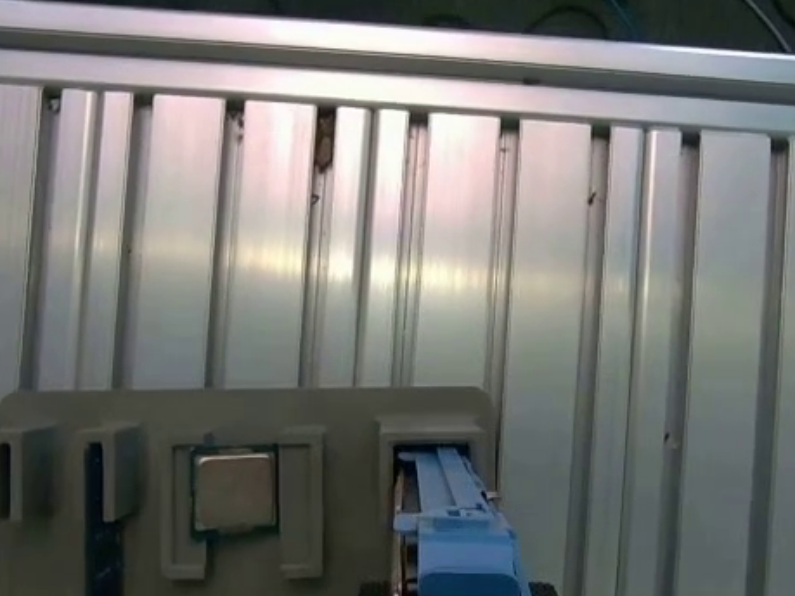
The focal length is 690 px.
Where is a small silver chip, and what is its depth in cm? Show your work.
Location: (234, 480)
Edge pixels: (235, 451), (235, 532)
Span in the image = 532 - 451 = 81 px
Real span ~ 3.3 cm
Depth = focal length * real span / span in the image = 690 * 3.3 / 81 = 28.1 cm
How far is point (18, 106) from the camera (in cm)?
29.6
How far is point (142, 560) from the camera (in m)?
0.28
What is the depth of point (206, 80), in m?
0.30
